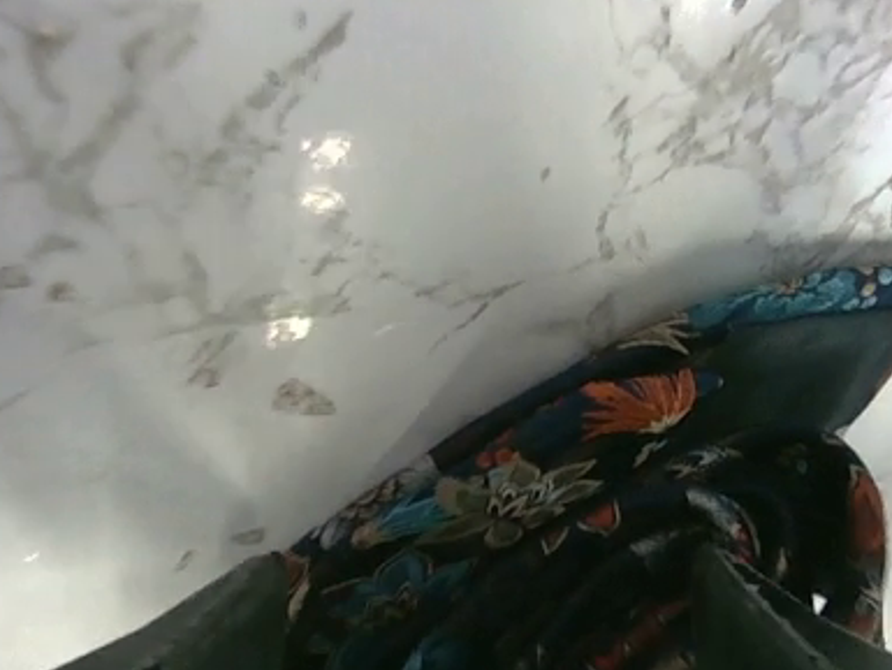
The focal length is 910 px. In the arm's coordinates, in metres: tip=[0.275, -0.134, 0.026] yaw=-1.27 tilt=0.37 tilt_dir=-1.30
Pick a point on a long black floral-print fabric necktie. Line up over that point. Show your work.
Long black floral-print fabric necktie: at (492, 608)
Going straight down, the gripper lands at: (466, 521)
Error right in the image ≈ 0.002 m
Error up in the image ≈ -0.018 m
Image right, in the arm's axes = (cos(yaw), sin(yaw)) = (cos(-1.27), sin(-1.27)) = (0.296, -0.955)
Image up, in the arm's axes = (-sin(yaw), cos(yaw)) = (0.955, 0.296)
Move = error right · image right + error up · image up = 0.002 · (0.296, -0.955) + (-0.018) · (0.955, 0.296) = (-0.017, -0.007) m
Target = tip + move = (0.275, -0.134) + (-0.017, -0.007) = (0.258, -0.141) m
Distance to move = √((-0.017)² + (-0.007)²) = 0.018 m
Lined up before the move (within 0.02 m)? 0.018 < 0.02, so yes
